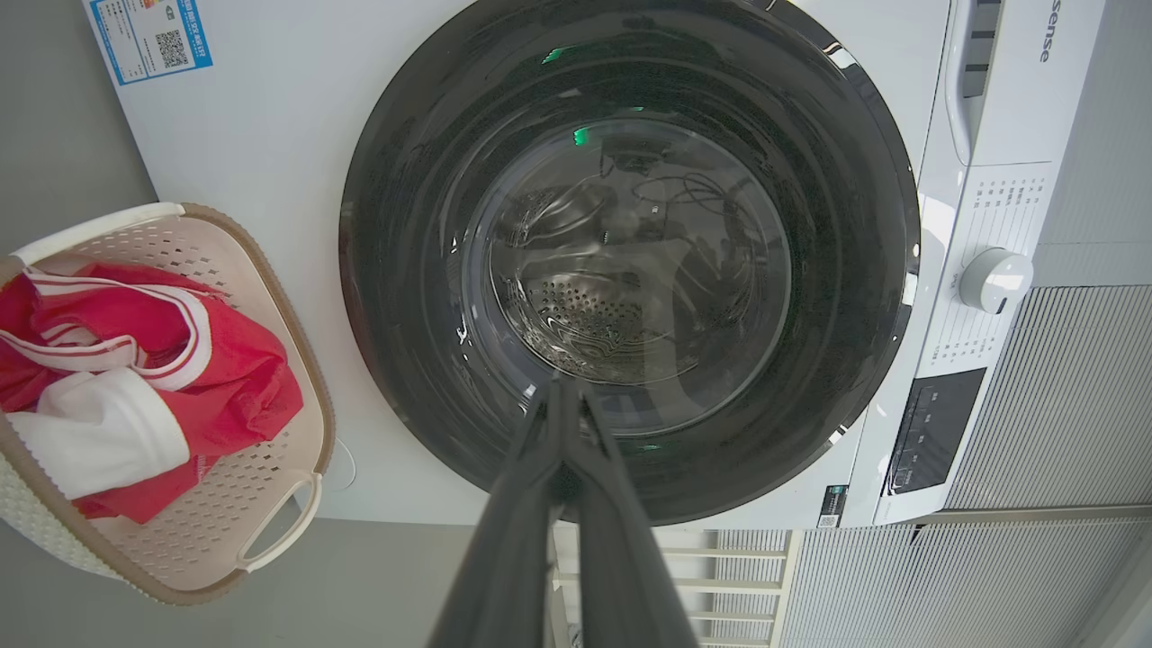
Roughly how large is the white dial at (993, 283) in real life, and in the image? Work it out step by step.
Real size ≈ 4.8 cm
Edge pixels: (984, 310), (1006, 250)
Apparent size = √((1006 - 984)² + (310 - 250)²) = 64 px
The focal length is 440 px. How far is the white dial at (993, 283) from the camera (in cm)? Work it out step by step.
Distance = focal length × real size / apparent size = 440 × 4.8 / 64 = 33.0 cm
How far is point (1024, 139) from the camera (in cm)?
29.3
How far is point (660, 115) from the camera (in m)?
0.314
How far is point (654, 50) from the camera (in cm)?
27.9
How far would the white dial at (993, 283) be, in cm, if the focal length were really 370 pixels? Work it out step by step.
Distance = focal length × real size / apparent size = 370 × 4.8 / 64 = 27.8 cm
